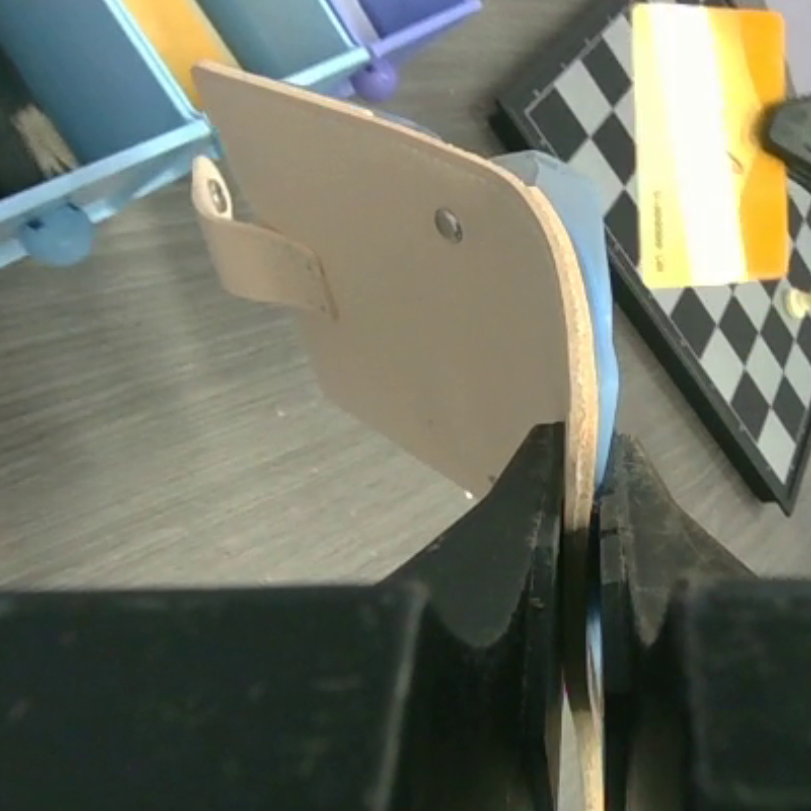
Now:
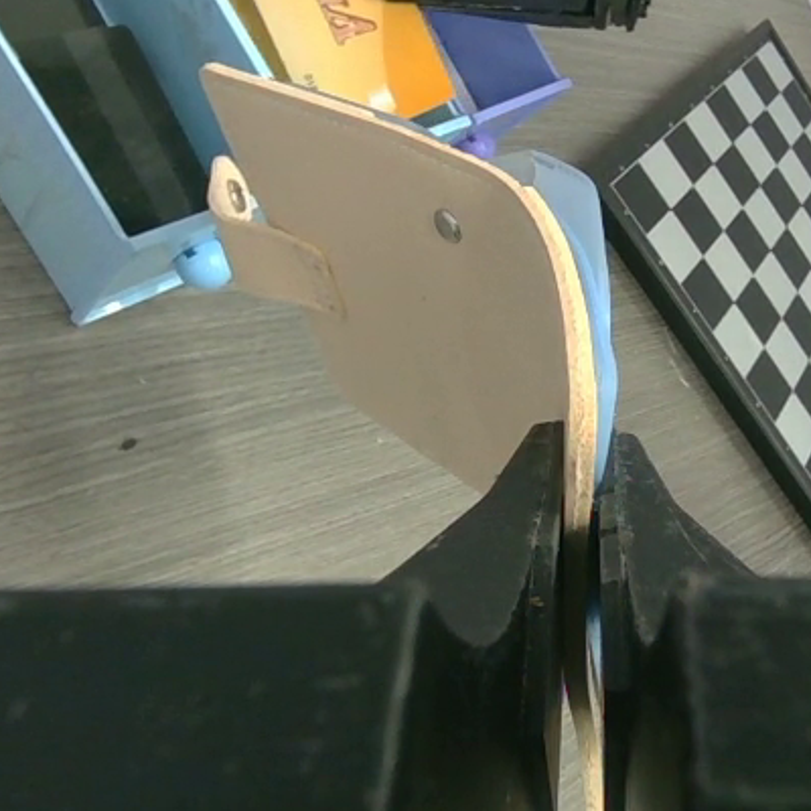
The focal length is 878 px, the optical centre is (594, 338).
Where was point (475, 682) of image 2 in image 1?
on the gripper
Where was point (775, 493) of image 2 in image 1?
[700, 431]
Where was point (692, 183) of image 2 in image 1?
[611, 106]
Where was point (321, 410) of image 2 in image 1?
[210, 386]
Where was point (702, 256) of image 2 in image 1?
[623, 187]
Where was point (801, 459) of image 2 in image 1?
[726, 395]
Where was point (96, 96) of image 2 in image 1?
out of view
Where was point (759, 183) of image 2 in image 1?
hidden
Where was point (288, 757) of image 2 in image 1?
on the gripper
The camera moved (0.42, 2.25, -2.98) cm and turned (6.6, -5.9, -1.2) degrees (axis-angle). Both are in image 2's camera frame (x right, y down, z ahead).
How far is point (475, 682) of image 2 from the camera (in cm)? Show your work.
Match in image 1: it moves with the camera, so can't triangulate
Depth by eye: about 4.8 cm
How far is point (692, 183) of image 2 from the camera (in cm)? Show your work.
Match in image 1: (611, 106)
Lens distortion: small
Without the rotation = (611, 106) rotated by (-6.6, 5.9, 1.2) degrees = (704, 212)
Disparity in y = 212 - 183 = 29 px
Pixels from centre = 212 - 338 = -126 px
Depth = (focal length * move down - pixels from centre * move ahead) / disparity = (878 * 2.25 - (-126) * (-2.98)) / 29 = (1975.5 - 375.48) / 29 = 1600.02 / 29 = 55.2 cm
